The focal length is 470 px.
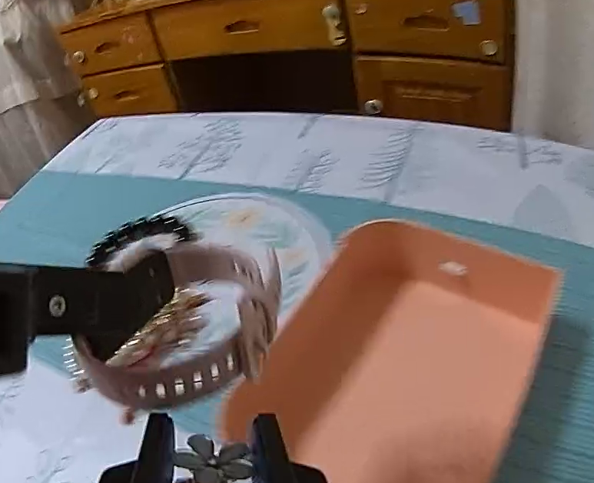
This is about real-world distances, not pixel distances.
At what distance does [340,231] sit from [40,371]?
0.26 meters

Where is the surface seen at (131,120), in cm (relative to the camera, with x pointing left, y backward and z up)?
(22.4, -61.3, 17.4)

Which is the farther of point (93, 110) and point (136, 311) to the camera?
point (93, 110)

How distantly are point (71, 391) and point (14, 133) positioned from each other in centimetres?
143.0

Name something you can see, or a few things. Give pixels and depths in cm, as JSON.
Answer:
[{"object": "grey flower brooch", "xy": [214, 471], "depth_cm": 11.8}, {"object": "tray", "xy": [409, 382], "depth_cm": 25.9}]

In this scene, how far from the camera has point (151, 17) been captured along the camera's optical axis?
3.494ft

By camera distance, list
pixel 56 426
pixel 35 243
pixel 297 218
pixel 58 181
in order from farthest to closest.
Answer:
1. pixel 58 181
2. pixel 35 243
3. pixel 297 218
4. pixel 56 426

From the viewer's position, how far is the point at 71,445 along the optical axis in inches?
9.92

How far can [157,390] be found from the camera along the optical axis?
13.8 cm

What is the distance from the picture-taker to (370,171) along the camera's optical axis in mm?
425

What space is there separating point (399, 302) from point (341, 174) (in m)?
0.16

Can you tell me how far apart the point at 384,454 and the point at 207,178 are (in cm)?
31.9

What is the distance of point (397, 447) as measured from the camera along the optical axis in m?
0.23

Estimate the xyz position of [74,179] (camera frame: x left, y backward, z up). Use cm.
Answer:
(26.1, -51.6, 8.0)

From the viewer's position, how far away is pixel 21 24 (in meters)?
1.17

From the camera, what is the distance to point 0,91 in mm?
1255

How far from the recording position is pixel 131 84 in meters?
1.23

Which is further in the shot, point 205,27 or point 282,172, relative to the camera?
point 205,27
